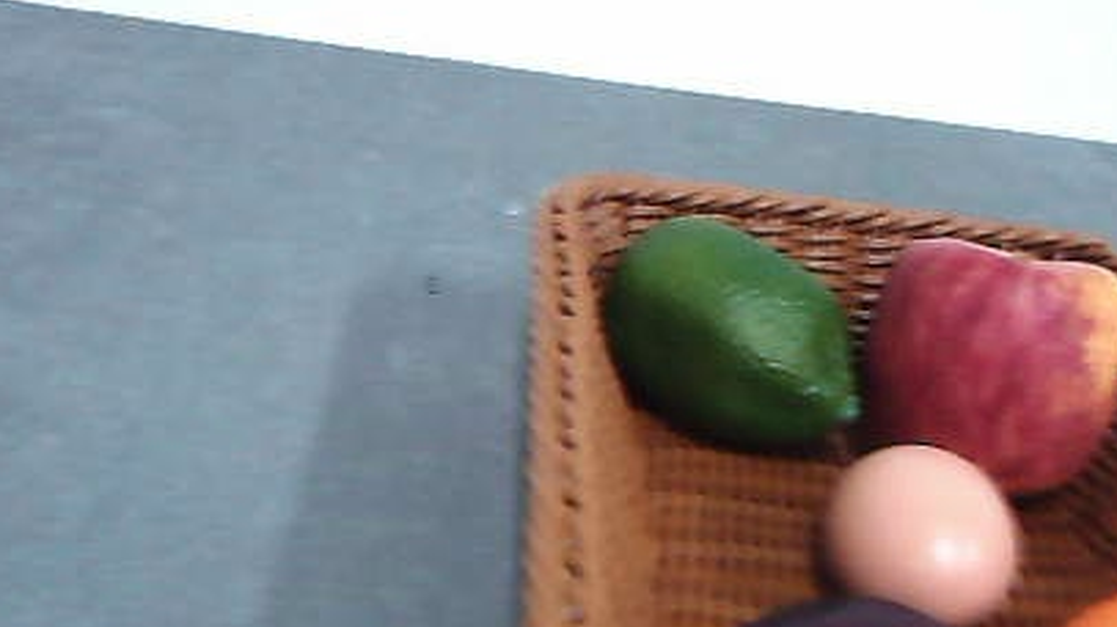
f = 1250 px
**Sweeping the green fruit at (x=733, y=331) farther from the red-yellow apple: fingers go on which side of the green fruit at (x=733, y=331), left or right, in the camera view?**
Right.

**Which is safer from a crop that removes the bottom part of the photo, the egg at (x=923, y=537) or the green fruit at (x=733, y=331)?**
The green fruit.

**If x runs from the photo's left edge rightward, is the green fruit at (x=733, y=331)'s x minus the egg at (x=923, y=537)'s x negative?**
Yes.

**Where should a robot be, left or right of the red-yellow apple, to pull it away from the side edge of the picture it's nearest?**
Left.

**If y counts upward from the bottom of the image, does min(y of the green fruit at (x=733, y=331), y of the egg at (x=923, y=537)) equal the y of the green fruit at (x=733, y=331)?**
No.

